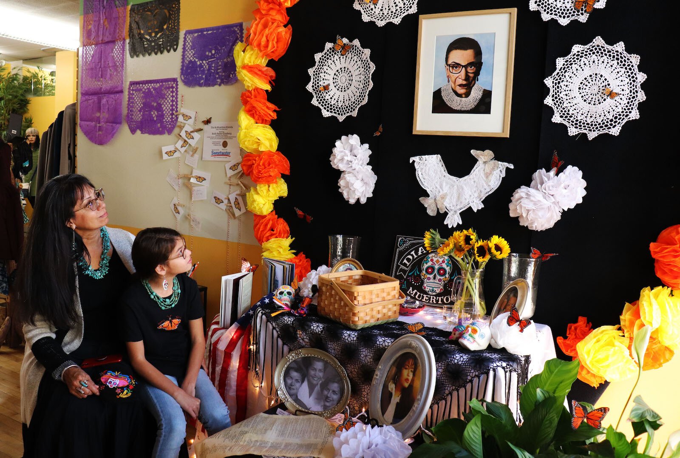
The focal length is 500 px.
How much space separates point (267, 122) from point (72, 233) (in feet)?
3.92

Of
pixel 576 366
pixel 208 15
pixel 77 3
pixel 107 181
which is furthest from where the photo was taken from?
pixel 77 3

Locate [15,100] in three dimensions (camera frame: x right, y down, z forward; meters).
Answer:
(-4.60, -1.82, 7.14)

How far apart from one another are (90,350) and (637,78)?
8.09ft

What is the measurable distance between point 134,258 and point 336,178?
1.15 m

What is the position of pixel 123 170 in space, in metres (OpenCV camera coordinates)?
(-1.66, -0.45, 3.85)

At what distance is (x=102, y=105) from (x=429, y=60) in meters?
2.72

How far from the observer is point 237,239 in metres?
3.26

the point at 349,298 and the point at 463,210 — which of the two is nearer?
the point at 349,298

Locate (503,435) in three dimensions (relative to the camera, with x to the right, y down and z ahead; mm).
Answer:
(314, 396, 966)

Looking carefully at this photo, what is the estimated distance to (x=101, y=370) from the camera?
192 cm

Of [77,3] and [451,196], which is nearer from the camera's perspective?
[451,196]

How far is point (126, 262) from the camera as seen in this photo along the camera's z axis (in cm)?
221

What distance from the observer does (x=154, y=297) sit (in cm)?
199

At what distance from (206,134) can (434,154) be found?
162 centimetres

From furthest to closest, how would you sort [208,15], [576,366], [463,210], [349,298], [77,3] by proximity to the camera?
[77,3], [208,15], [463,210], [349,298], [576,366]

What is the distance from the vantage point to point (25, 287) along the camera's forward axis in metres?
1.96

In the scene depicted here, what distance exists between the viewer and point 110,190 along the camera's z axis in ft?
13.0

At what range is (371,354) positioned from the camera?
6.28ft

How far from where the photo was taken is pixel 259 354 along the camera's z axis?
2236mm

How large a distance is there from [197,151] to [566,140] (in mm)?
2284

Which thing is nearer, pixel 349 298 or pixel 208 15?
pixel 349 298

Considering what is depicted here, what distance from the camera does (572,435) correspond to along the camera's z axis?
0.98 m
